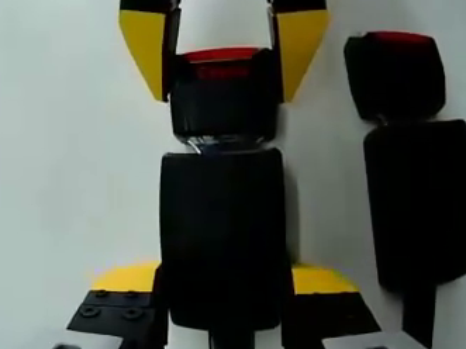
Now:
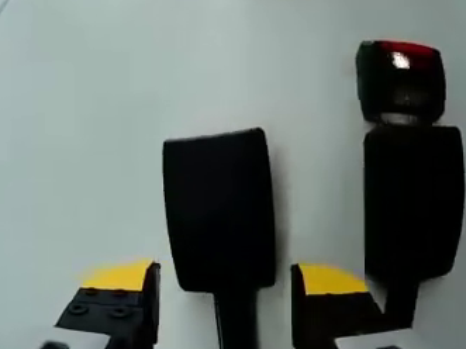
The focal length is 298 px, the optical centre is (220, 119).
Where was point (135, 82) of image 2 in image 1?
[102, 99]
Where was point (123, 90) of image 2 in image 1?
[89, 110]
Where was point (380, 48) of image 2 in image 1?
[374, 39]
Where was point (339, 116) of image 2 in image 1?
[336, 119]
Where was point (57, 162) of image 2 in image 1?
[24, 197]
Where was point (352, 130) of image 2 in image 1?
[349, 131]
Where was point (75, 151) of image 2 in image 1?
[42, 183]
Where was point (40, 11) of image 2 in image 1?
out of view
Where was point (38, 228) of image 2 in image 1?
[13, 271]
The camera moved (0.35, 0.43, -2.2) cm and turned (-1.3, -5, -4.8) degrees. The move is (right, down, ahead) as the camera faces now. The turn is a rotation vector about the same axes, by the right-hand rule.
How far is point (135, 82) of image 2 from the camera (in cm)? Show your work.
In image 1: (102, 99)
Lens distortion: too large to triangulate
Depth ≈ 19.1 cm
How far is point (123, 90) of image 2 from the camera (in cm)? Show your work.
In image 1: (89, 110)
Lens distortion: too large to triangulate
Depth ≈ 19.0 cm
